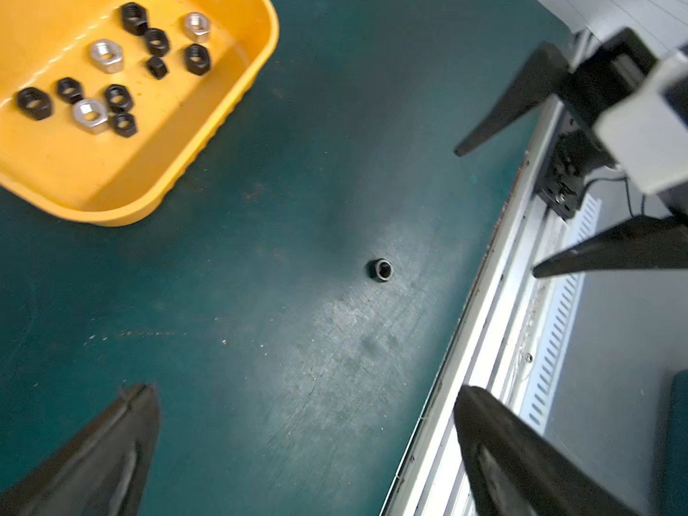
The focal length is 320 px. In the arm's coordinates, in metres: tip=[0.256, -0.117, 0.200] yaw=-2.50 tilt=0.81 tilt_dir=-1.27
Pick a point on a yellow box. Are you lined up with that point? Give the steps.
Yellow box: at (202, 137)
Going straight down, the gripper lands at: (232, 351)
Gap right in the image ≈ -0.038 m
Gap up in the image ≈ 0.146 m
Image right, in the arm's axes = (cos(yaw), sin(yaw)) = (cos(-2.50), sin(-2.50)) = (-0.801, -0.598)
Image up, in the arm's axes = (-sin(yaw), cos(yaw)) = (0.598, -0.801)
Move = gap right * image right + gap up * image up = -0.038 * (-0.801, -0.598) + 0.146 * (0.598, -0.801) = (0.118, -0.094) m
New position = tip + move = (0.256, -0.117) + (0.118, -0.094) = (0.374, -0.211) m
Distance to move = sqrt(0.118^2 + (-0.094)^2) = 0.151 m
Lined up (within 0.02 m)? 0.151 >= 0.02, so no
